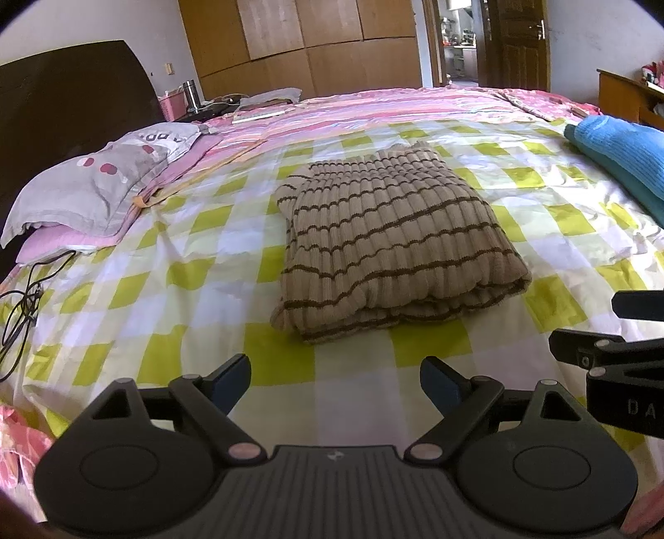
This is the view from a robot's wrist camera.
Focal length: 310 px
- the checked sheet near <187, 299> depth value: 28.2 cm.
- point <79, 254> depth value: 42.7 cm.
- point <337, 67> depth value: 188.3 cm.
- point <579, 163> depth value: 39.1 cm.
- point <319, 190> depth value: 29.0 cm.
